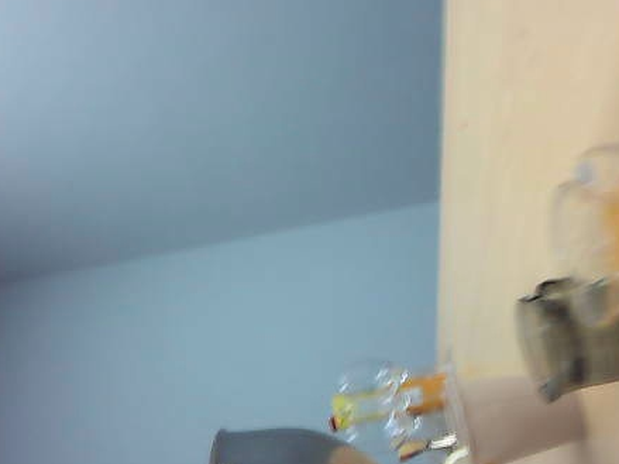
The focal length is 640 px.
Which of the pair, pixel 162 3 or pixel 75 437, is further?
pixel 75 437

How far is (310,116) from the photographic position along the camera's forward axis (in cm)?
217.1

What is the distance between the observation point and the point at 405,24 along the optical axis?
192.5cm

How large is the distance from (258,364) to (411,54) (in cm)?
121.3

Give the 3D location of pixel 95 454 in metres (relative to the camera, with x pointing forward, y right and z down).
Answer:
(2.263, -0.737, 0.770)

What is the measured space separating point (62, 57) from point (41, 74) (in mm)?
92

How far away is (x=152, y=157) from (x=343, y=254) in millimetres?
836

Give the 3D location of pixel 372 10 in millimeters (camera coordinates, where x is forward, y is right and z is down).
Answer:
(1870, 185, -642)

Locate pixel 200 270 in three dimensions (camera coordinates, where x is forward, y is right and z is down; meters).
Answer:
(2.637, -0.440, 0.155)

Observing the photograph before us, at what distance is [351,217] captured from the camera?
8.806ft

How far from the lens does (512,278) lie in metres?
0.60

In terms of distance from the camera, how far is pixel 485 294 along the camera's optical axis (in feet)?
2.43

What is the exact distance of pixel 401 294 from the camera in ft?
8.07

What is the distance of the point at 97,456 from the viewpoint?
2.26 m

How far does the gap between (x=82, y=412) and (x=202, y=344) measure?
1.555 ft

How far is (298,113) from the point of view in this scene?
2.15 meters

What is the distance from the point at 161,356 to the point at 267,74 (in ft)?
3.71

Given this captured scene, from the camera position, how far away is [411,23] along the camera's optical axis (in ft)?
6.31

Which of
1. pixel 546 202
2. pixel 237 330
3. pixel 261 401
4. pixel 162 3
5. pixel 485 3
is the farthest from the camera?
pixel 237 330

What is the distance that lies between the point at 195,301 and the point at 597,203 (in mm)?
2379

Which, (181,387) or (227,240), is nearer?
(181,387)

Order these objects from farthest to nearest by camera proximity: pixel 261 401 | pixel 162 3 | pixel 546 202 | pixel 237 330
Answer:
pixel 237 330, pixel 261 401, pixel 162 3, pixel 546 202
